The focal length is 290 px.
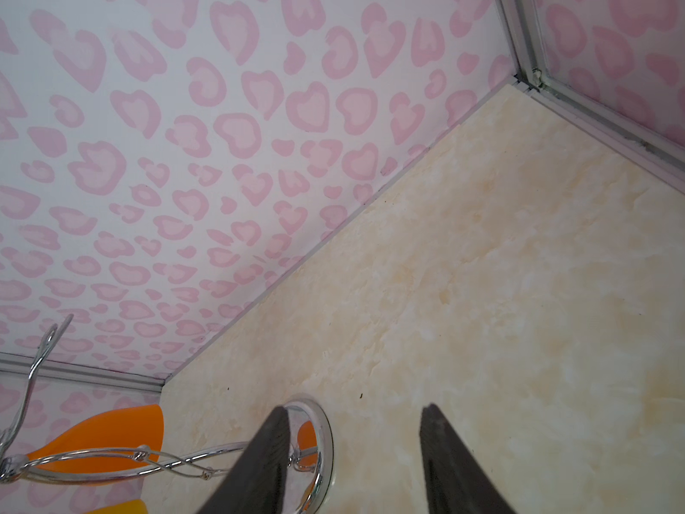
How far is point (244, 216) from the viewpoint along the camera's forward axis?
1.892ft

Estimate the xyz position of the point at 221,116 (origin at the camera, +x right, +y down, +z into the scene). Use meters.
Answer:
(-0.186, -0.202, 0.450)

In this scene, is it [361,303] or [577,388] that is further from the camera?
[361,303]

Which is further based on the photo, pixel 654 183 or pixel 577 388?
pixel 654 183

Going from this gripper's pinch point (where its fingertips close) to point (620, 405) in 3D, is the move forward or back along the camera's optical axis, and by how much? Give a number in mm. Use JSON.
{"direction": "forward", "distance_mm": 141}

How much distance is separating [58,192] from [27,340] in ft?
1.455

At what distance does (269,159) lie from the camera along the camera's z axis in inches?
20.00

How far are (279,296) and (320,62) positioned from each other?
430 mm

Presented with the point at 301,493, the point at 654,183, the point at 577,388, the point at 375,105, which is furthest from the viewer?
the point at 375,105

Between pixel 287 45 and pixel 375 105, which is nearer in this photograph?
pixel 287 45

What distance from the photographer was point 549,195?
13.45 inches

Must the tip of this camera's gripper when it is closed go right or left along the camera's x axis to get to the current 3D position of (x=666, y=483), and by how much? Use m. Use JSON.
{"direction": "right", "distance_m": 0.239}

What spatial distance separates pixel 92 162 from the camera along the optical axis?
0.464 metres

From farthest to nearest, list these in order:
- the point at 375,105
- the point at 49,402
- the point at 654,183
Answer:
the point at 49,402 > the point at 375,105 > the point at 654,183

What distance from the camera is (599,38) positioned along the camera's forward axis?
33.2 centimetres

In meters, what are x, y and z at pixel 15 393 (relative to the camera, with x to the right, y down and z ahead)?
(-0.780, 0.304, 0.706)

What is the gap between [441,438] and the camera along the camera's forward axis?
75 mm

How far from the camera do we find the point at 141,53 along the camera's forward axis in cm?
38.5

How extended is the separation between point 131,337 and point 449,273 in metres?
0.803

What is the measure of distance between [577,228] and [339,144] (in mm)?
367

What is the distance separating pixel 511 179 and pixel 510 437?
11.51 inches

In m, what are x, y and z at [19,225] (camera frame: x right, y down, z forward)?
(-0.555, -0.051, 0.511)

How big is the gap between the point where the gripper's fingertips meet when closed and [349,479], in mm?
353

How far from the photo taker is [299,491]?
0.392 m

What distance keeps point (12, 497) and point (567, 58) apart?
1281mm

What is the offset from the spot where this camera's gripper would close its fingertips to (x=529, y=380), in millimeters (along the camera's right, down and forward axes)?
(187, 66, 189)

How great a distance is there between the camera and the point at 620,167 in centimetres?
30.3
